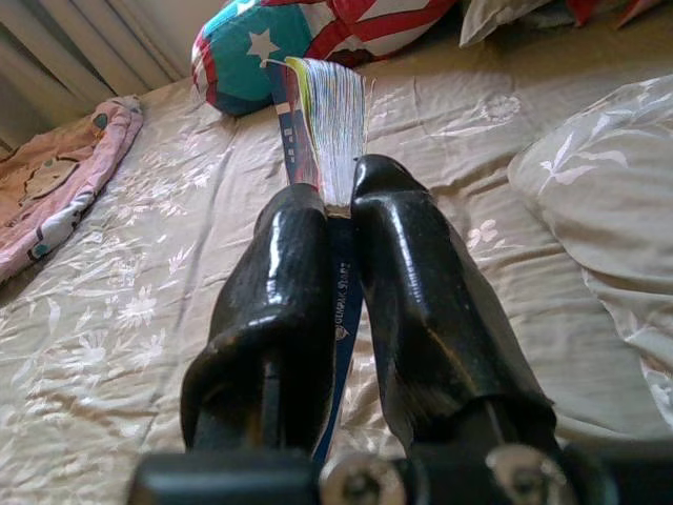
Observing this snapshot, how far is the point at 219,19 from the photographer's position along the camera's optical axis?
90.8cm

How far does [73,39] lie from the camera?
1276 mm

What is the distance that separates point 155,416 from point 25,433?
0.714ft

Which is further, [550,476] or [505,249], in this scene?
[505,249]

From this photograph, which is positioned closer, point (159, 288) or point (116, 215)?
point (159, 288)

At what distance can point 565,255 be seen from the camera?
0.463m

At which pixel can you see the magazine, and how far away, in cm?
(325, 125), 11.0 cm

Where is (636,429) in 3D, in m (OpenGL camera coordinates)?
(0.243, -0.142, -0.331)

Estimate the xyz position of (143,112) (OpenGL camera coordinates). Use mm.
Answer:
(-572, 420, -1261)

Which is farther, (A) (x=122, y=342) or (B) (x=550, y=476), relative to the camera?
(A) (x=122, y=342)

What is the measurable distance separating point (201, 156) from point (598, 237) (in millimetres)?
815

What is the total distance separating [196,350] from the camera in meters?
0.576

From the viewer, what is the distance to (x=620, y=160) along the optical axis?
39.6cm

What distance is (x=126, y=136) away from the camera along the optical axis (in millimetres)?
1121

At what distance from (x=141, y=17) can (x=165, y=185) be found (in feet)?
2.195

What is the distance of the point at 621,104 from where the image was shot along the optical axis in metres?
0.436

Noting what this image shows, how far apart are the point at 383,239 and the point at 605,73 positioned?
0.734 metres

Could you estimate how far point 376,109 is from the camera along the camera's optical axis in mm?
800
